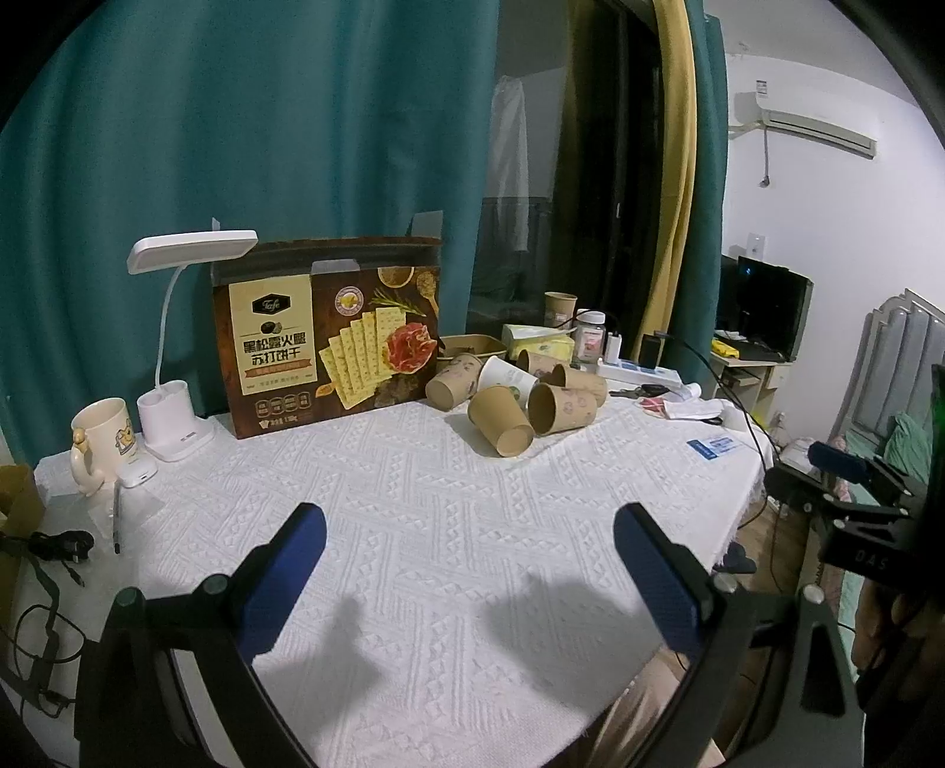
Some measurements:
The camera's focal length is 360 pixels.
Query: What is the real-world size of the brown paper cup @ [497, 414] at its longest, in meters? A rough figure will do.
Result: 0.10 m
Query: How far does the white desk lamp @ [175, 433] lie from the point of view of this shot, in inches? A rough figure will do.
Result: 15 in
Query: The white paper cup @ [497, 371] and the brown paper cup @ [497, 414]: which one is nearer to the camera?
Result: the brown paper cup
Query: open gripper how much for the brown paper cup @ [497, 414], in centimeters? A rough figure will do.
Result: 6 cm
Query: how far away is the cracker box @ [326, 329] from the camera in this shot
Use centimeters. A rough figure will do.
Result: 45 cm
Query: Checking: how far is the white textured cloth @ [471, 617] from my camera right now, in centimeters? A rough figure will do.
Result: 25 cm
